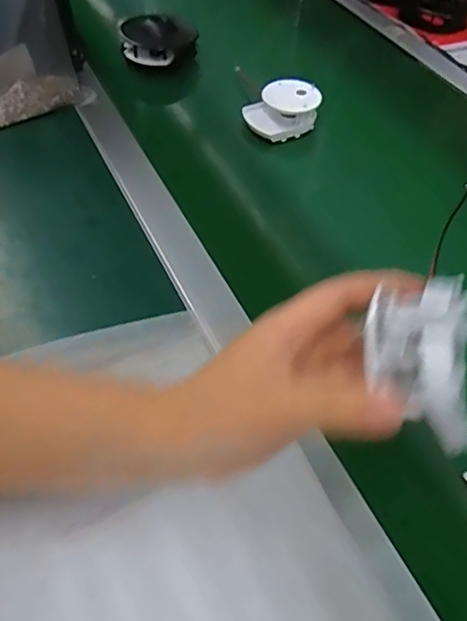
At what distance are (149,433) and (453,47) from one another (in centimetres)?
71.6

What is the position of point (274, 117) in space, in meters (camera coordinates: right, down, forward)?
(0.046, -0.216, 0.612)

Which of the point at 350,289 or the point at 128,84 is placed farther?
the point at 128,84

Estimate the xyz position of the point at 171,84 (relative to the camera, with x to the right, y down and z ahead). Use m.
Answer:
(-0.084, -0.304, 0.736)

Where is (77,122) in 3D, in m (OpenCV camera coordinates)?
(-0.168, -0.201, 0.583)

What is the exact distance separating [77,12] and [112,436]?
53.7cm

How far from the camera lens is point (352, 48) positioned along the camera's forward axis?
1073 mm

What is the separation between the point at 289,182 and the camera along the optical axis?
50.67 inches

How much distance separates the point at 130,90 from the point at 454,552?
64.9cm

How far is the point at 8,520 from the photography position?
0.978 feet

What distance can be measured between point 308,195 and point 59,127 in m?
0.78

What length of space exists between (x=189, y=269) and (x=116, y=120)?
26.5 cm

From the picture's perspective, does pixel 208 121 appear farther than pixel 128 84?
Yes

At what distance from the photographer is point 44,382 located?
0.28m

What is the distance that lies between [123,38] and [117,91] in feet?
0.24

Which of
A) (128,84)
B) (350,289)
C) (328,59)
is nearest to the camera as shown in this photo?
(350,289)

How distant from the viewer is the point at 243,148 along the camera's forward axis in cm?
124.4

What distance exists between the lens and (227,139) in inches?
49.35

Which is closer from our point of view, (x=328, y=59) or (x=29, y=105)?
(x=29, y=105)

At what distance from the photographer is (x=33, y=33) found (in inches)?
22.71

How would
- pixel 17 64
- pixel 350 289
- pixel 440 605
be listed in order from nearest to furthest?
pixel 350 289 < pixel 440 605 < pixel 17 64

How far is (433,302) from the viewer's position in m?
0.23

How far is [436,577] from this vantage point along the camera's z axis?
0.34 meters
